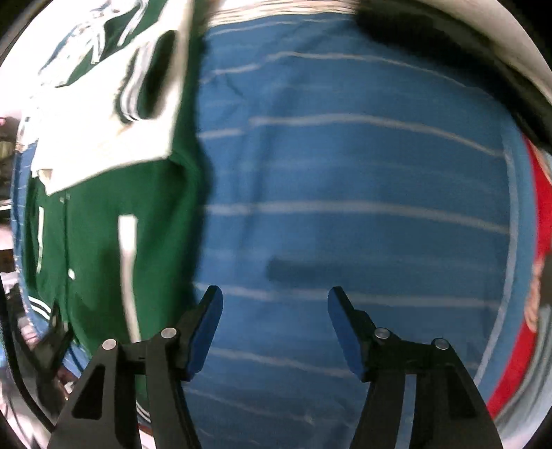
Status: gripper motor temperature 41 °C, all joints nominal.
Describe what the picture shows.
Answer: A two-fingered black gripper hovers over quilted blue fabric, with green and white fabric on the left and some red fabric at the right edge.
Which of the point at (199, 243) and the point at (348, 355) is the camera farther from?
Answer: I'd go with the point at (199, 243).
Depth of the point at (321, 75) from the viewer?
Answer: Somewhere near 138 mm.
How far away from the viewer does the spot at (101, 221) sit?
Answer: I'd say 167 mm.
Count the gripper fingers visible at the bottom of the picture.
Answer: Two
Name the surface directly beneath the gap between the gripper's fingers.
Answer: Blue quilted fabric
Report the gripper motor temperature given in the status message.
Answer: 41 °C
